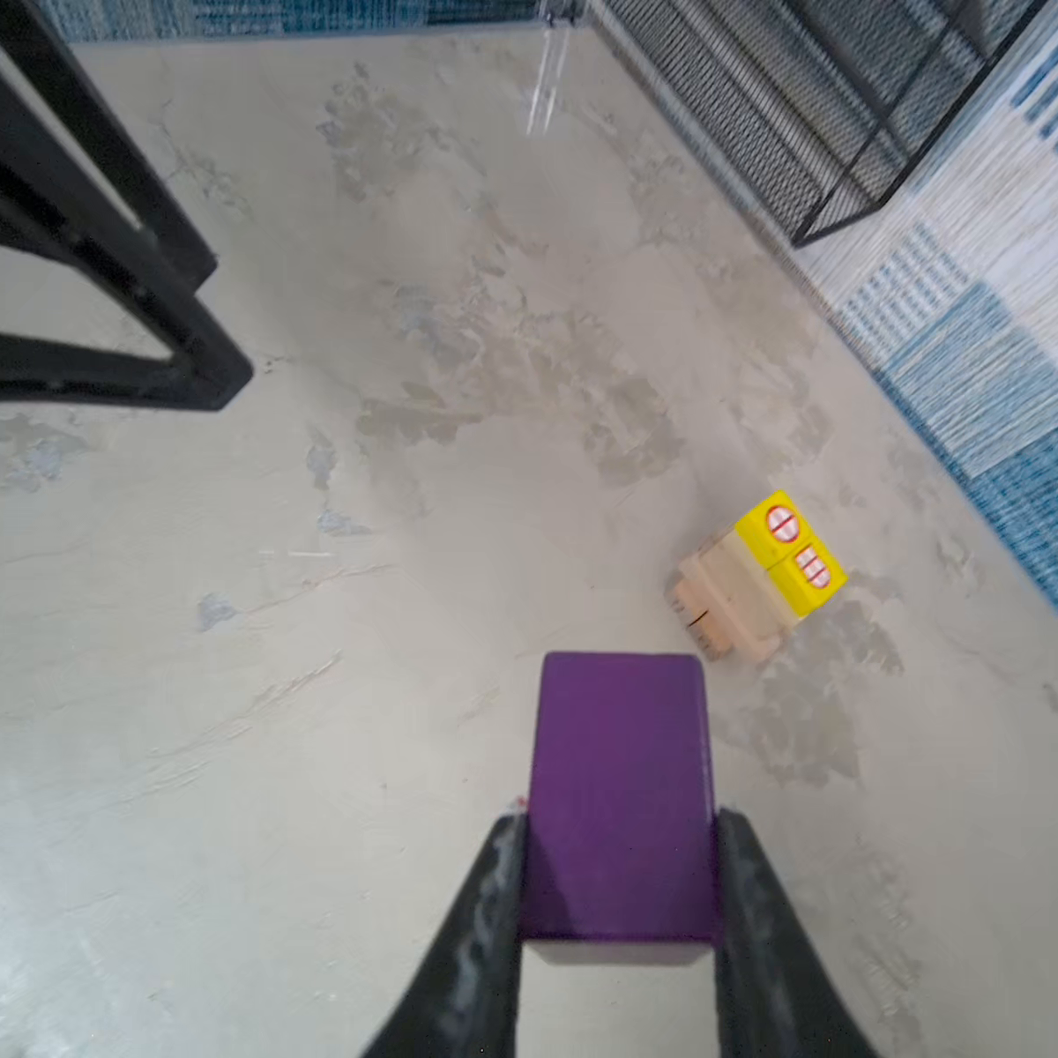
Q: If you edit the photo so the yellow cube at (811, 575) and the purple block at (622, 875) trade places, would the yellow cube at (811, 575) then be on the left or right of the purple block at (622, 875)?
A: left
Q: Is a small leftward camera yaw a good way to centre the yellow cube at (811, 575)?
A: no
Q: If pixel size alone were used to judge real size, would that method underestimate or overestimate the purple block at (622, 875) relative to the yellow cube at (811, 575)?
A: overestimate
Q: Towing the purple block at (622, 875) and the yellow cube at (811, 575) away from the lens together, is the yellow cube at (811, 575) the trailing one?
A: no
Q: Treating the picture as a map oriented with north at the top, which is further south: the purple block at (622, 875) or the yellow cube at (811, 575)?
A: the purple block
